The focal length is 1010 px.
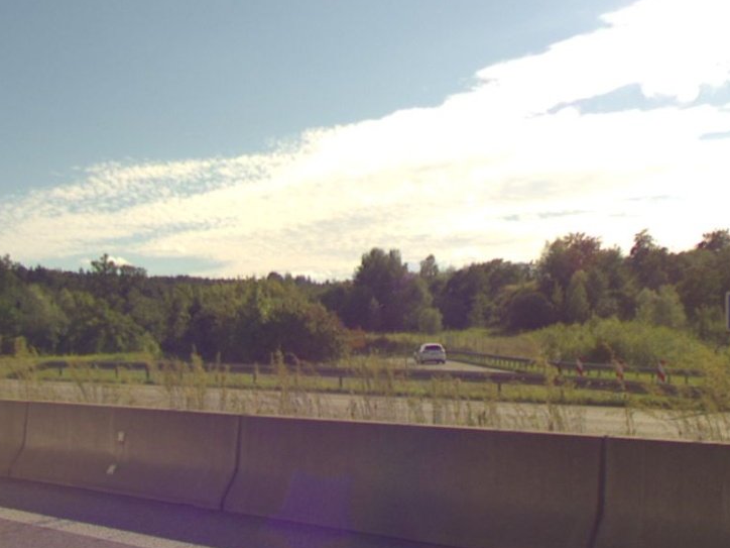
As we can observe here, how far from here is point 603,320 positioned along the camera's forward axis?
65.6 m

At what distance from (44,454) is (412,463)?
16.2 feet

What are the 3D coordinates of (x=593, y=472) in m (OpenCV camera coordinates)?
(1.51, 1.28, 6.64)

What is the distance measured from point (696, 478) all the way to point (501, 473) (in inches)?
53.8

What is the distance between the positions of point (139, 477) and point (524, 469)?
4.18 metres

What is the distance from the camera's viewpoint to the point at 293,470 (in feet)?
27.3

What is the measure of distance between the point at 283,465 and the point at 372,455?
100cm

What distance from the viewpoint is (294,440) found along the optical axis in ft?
27.5

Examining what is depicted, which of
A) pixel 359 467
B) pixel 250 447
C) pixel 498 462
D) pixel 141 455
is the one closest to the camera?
pixel 498 462

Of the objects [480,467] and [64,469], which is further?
[64,469]

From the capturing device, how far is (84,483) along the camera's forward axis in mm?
9962

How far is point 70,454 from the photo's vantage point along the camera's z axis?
1038cm

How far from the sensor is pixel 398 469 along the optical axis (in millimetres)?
7653

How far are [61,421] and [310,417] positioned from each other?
3.69 metres

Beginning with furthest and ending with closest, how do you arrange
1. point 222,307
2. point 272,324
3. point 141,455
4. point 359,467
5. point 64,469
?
point 222,307, point 272,324, point 64,469, point 141,455, point 359,467

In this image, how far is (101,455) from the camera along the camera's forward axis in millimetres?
10070

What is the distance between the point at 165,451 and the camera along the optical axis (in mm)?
9433

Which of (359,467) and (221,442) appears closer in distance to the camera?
(359,467)

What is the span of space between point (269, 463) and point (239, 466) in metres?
0.38

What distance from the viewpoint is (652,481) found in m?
6.34

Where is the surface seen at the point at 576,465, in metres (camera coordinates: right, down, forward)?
(1.41, 1.25, 6.72)

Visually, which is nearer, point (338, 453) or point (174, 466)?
point (338, 453)

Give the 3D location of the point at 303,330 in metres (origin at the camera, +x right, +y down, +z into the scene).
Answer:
(-3.22, 2.90, 52.50)
